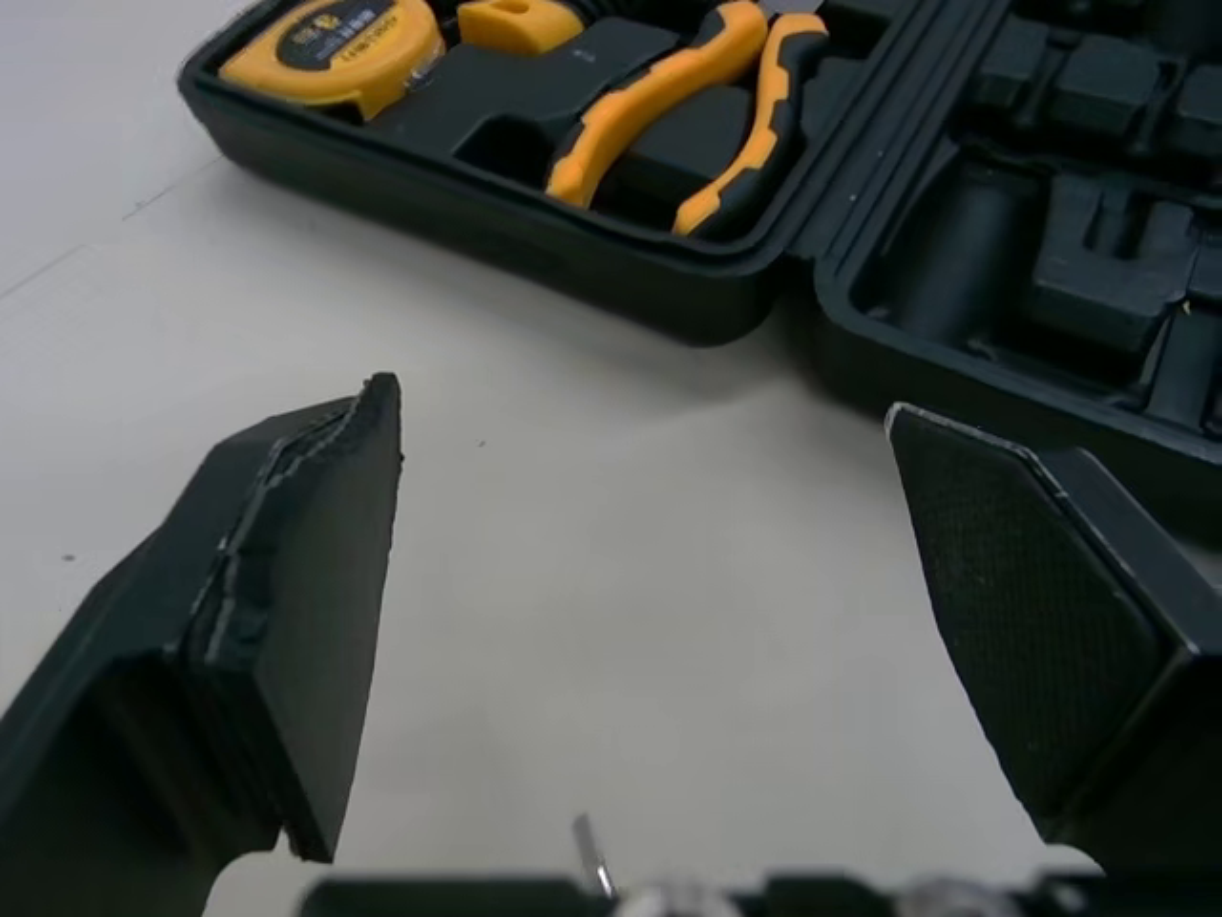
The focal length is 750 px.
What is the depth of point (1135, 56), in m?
0.21
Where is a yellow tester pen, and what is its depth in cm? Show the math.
Pixel: (337, 52)
Endpoints: (230, 60), (436, 60)
Size in pixels = 436 - 230 = 206 px
Physical size ≈ 6.6 cm
Depth = focal length × physical size / size in pixels = 750 × 6.6 / 206 = 24.0 cm
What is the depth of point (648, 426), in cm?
18.4
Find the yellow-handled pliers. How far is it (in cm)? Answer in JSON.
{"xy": [739, 33], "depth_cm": 24.0}
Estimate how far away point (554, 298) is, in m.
0.21
